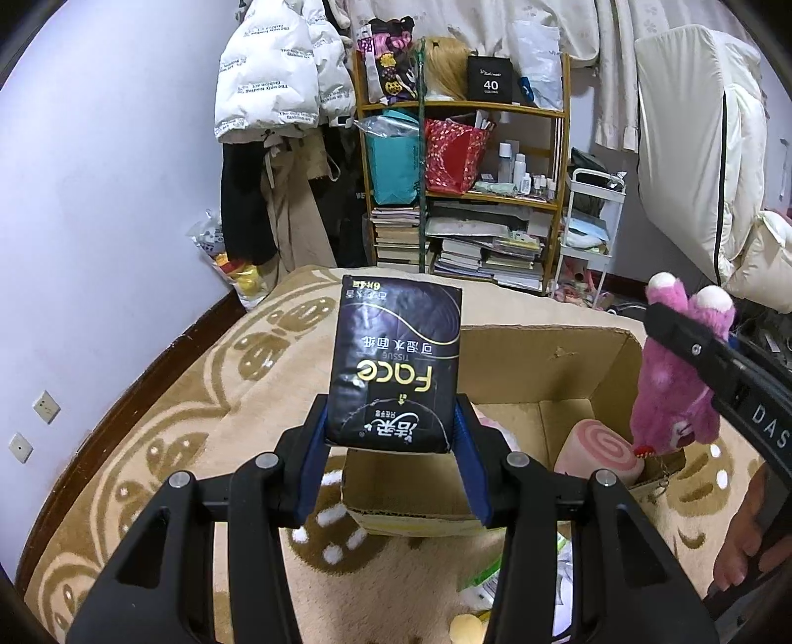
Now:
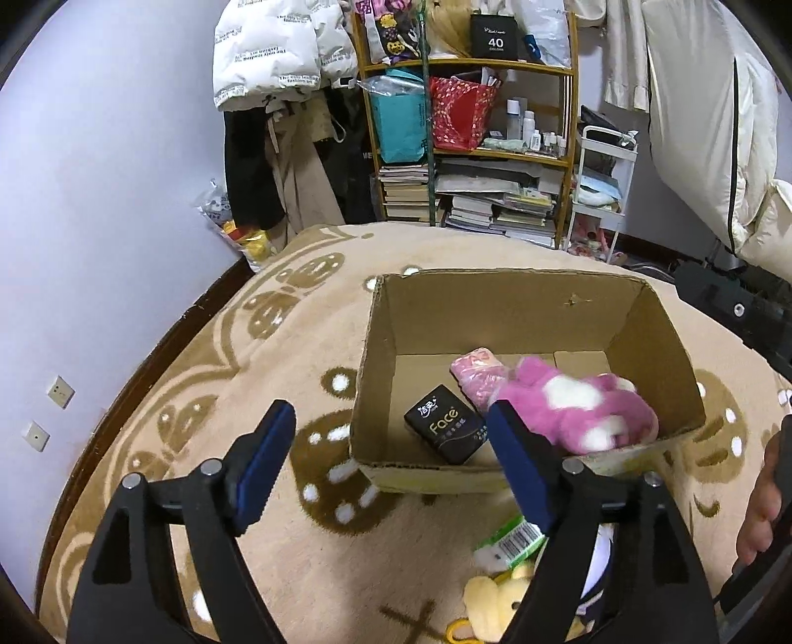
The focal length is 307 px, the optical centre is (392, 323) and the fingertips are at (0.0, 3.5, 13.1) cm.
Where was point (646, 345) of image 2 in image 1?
[630, 393]
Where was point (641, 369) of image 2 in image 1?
[624, 416]
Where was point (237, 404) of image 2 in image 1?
[228, 442]
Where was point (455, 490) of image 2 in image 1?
[440, 533]
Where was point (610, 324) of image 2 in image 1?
[595, 373]
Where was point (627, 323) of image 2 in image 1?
[612, 373]
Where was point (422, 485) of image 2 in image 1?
[409, 529]
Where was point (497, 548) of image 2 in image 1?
[481, 588]
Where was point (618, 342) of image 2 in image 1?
[602, 390]
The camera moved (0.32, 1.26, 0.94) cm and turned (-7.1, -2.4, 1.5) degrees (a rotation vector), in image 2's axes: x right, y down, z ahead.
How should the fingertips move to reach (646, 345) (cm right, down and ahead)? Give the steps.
Match in image 1: (630, 393)
Lens distortion: too large to triangulate
Depth ≈ 20.3 cm
Right of the camera ≈ 22.8 cm
Down from the camera ≈ 1.9 cm
Offset = (right, down, depth) - fingertips = (22.8, 1.9, 20.3) - (0.0, 3.5, 13.1) = (22.8, -1.6, 7.2) cm
Between the fingers? no
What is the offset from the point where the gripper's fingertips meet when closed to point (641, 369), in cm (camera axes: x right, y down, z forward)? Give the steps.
Match in image 1: (624, 416)
Lens distortion: too large to triangulate
Depth ≈ 20.9 cm
Right of the camera ≈ 22.9 cm
Down from the camera ≈ 4.2 cm
Offset = (right, down, depth) - fingertips = (22.9, 4.2, 20.9) - (0.0, 3.5, 13.1) = (22.9, 0.7, 7.8) cm
Between the fingers? no
